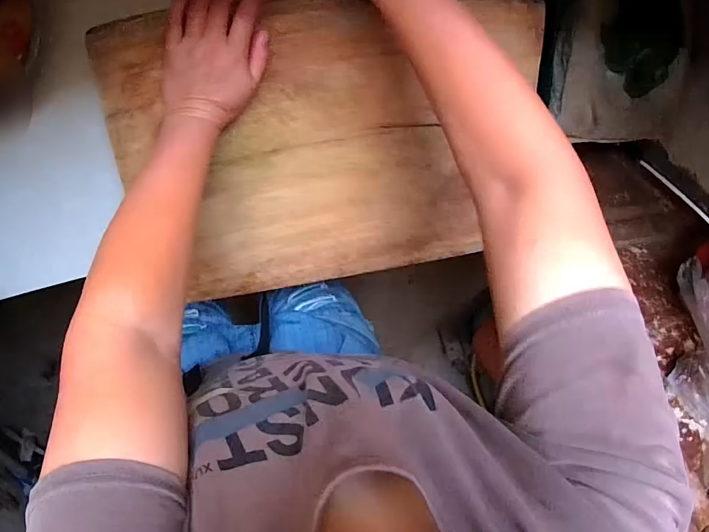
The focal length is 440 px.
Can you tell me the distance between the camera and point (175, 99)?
1.143 ft

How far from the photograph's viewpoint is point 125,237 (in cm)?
26.7

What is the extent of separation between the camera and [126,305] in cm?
23.9

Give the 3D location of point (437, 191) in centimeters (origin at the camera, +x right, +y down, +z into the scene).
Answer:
(10.8, -9.4, 54.9)

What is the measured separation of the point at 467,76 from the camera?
10.96 inches

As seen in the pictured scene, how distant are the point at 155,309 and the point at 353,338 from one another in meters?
0.411

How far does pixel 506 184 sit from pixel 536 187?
25 millimetres

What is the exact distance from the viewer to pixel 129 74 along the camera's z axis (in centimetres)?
34.6

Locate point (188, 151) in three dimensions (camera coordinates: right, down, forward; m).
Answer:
(-0.135, -0.094, 0.331)

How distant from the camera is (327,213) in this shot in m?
0.525

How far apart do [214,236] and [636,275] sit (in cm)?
74.9

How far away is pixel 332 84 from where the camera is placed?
0.424 meters

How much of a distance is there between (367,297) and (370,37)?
49.58 inches

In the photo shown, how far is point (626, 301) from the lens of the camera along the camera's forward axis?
21.7 cm

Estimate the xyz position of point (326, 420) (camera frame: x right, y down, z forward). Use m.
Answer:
(-0.014, 0.086, 0.233)

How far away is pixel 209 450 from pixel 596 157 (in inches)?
51.11

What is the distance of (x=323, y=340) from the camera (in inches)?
24.96
